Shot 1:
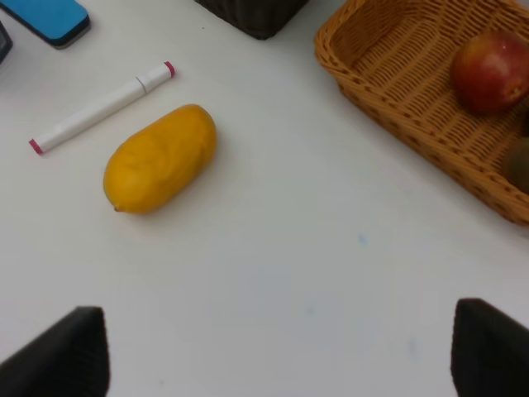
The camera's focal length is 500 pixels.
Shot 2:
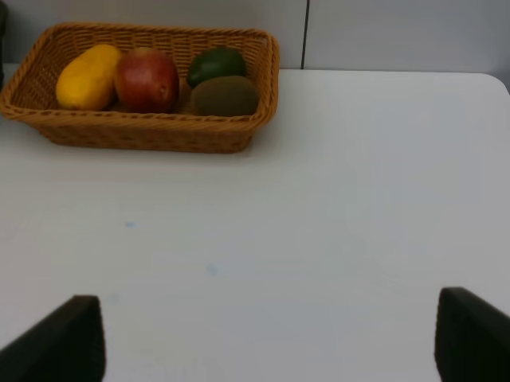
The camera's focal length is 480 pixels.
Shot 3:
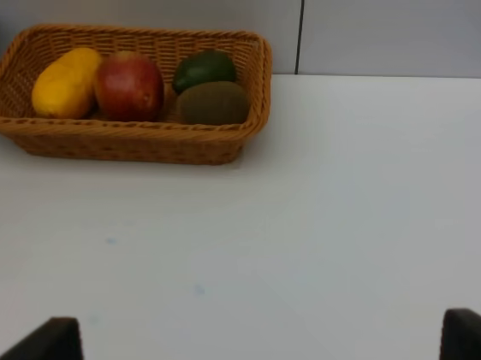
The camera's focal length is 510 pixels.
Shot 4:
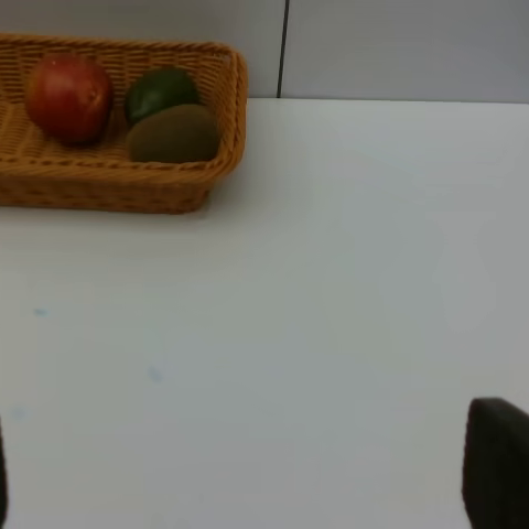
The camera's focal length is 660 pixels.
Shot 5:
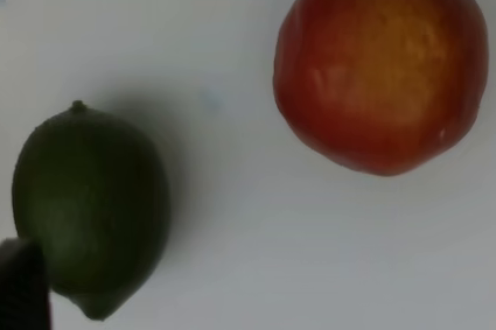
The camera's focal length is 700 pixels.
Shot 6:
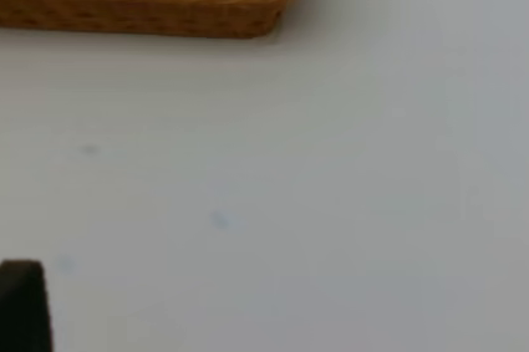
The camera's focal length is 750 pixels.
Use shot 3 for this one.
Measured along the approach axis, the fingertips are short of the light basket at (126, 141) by 0.402 metres.
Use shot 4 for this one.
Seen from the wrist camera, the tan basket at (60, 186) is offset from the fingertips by 0.126 metres left.
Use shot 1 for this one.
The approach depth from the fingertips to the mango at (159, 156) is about 0.293 metres.
